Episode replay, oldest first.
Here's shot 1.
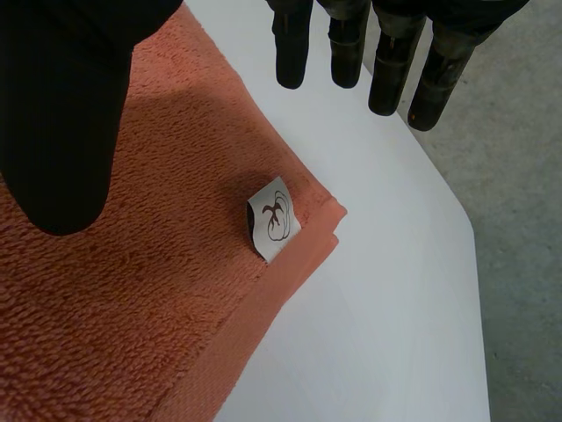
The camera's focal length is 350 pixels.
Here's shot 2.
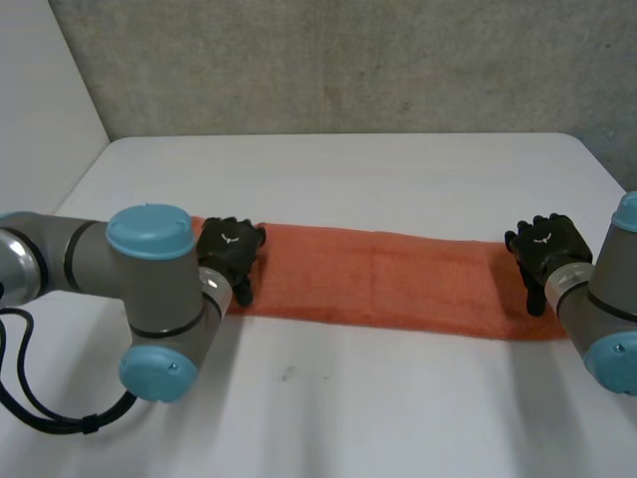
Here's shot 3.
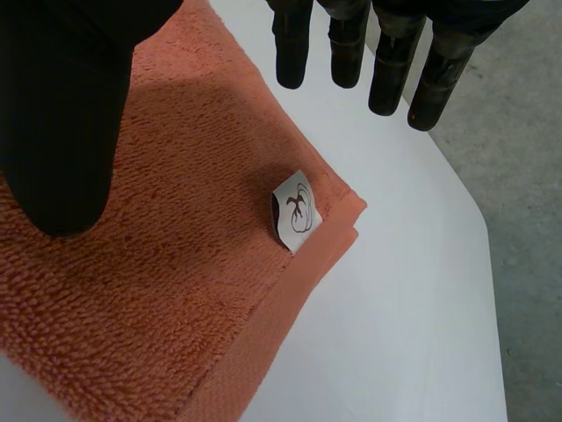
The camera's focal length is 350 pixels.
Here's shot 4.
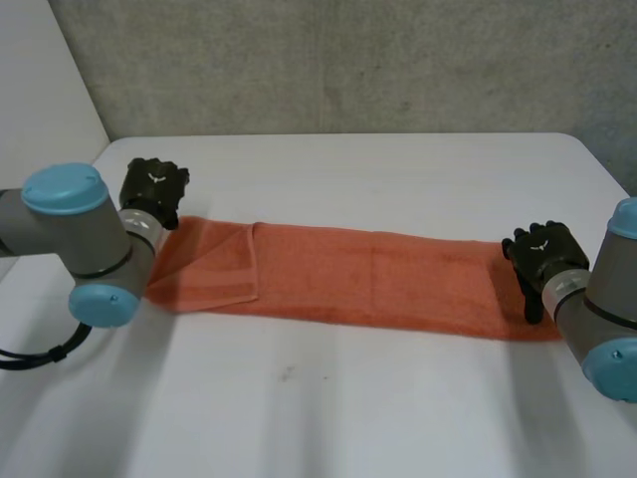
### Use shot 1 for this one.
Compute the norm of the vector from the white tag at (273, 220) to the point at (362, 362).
It's about 10.4 centimeters.

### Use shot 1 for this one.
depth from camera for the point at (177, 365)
Somewhere near 11.5 centimeters.

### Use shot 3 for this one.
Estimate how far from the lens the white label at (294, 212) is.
The white label at (294, 212) sits about 17.9 centimeters away.

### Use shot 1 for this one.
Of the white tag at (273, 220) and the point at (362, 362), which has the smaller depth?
Should be the white tag at (273, 220).

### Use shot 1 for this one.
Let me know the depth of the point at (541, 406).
The camera is 75.2 centimeters from the point at (541, 406).

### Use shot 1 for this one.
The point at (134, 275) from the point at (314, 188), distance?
That's roughly 14.4 centimeters.

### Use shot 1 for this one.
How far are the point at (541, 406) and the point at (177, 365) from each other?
I'd say 96.1 centimeters.

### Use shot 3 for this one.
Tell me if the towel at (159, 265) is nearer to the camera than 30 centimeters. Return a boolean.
true

